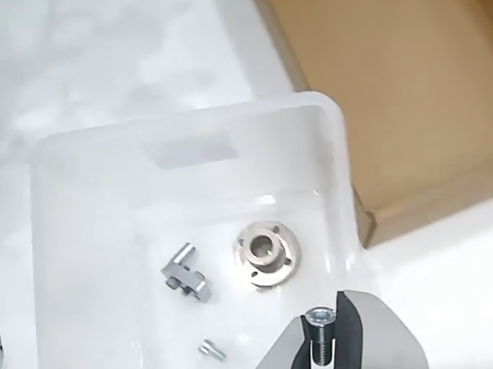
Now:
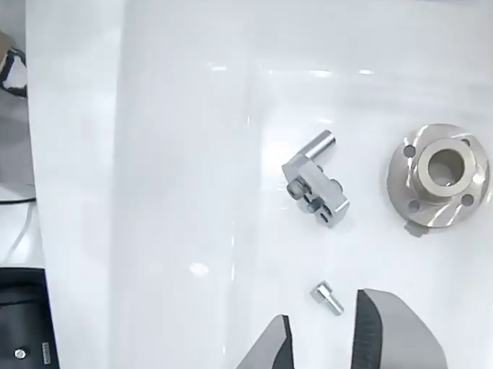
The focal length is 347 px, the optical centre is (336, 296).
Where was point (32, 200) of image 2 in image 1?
[0, 347]
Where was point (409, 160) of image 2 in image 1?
[242, 248]
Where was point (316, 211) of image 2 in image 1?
[189, 294]
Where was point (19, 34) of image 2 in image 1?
out of view
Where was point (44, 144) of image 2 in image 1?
[1, 295]
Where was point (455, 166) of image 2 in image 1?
[269, 243]
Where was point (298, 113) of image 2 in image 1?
[169, 235]
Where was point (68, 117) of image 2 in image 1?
[16, 274]
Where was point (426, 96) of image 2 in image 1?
[248, 205]
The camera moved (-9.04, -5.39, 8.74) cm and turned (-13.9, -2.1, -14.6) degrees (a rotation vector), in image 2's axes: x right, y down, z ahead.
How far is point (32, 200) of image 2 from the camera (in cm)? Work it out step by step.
Match in image 1: (0, 347)
Lens distortion: too large to triangulate
Depth: about 50.9 cm
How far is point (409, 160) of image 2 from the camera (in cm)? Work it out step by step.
Match in image 1: (242, 248)
Lens distortion: small
Without the rotation = (242, 248) rotated by (13.9, 2.1, 14.6) degrees = (276, 136)
Disparity in x = 276 - 409 = -133 px
Pixels from centre = 276 - 336 = -60 px
Depth = (focal length * move right - pixels from centre * move ahead) / disparity = (347 * (-9.04) - (-60) * 8.74) / (-133) = (-3136.88 - (-524.4)) / (-133) = -2612.48 / (-133) = 19.6 cm
